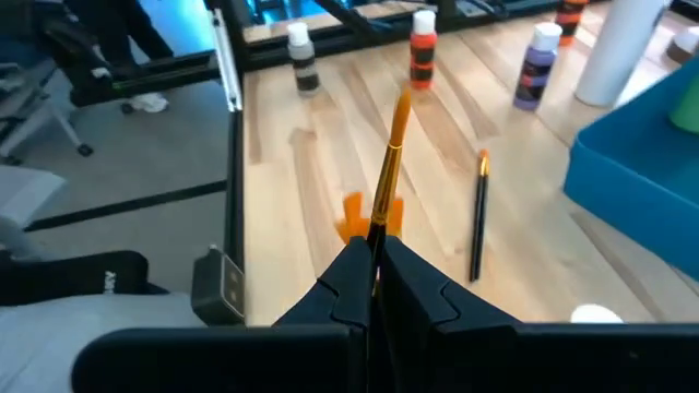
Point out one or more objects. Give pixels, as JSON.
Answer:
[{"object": "orange-handled brush", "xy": [388, 154]}]

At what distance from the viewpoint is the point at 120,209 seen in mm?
1555

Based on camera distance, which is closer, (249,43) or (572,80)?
(572,80)

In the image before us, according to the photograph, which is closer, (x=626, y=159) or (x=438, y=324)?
(x=438, y=324)

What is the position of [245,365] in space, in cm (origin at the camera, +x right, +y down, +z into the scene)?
(-1.0, 1.7, 3.4)

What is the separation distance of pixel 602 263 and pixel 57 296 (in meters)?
0.796

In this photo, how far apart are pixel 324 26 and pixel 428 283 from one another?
2.118ft

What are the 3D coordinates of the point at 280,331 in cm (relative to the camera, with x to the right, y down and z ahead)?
(-0.7, 1.4, 3.6)

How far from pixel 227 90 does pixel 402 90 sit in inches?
10.09

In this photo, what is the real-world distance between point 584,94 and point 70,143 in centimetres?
236.4

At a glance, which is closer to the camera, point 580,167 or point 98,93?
point 580,167

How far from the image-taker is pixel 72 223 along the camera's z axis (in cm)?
153.0

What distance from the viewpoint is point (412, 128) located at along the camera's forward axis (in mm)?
455

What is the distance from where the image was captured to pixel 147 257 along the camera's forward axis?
136.5 centimetres

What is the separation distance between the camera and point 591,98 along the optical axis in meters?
0.441

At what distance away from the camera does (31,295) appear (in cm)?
61.7

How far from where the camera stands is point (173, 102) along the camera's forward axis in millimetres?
2112

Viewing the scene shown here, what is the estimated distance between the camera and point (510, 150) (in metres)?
0.410
